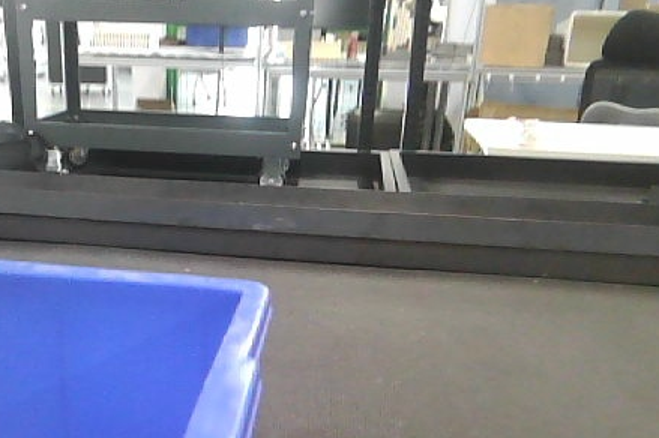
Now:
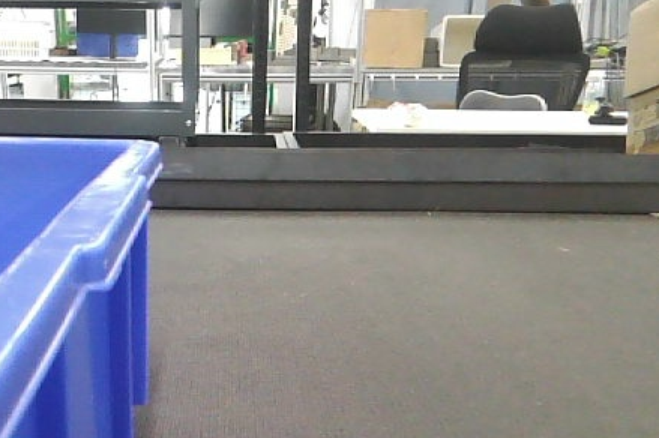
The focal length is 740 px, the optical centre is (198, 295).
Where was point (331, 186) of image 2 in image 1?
[434, 244]
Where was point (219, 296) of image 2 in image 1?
[316, 375]
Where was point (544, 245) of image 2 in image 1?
[652, 333]
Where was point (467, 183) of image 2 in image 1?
[577, 250]
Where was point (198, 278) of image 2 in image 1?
[297, 349]
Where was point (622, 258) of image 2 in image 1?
out of view
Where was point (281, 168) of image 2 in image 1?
[384, 227]
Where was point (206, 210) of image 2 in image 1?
[307, 259]
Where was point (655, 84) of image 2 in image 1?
out of view
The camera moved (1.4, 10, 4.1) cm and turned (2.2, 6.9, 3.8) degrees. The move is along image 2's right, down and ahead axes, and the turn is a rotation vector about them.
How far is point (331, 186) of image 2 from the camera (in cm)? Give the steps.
Match in image 1: (434, 244)
Lens distortion: small
Without the rotation = (434, 244) rotated by (-2.2, -6.9, -3.8) degrees = (336, 261)
Disparity in y = 261 - 186 = 75 px
Pixels from centre = 261 - 295 = -34 px
Depth = (focal length * move down - pixels from centre * move ahead) / disparity = (740 * 10 - (-34) * 4.1) / 75 = (7400 - (-139.4)) / 75 = 7539.4 / 75 = 100.5 cm
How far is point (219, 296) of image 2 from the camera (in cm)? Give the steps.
Match in image 1: (316, 375)
Lens distortion: small
Without the rotation = (316, 375) rotated by (-2.2, -6.9, -3.8) degrees = (232, 398)
Disparity in y = 398 - 296 = 102 px
Pixels from centre = 398 - 295 = 103 px
Depth = (focal length * move down - pixels from centre * move ahead) / disparity = (740 * 10 - 103 * 4.1) / 102 = (7400 - 422.3) / 102 = 6977.7 / 102 = 68.4 cm
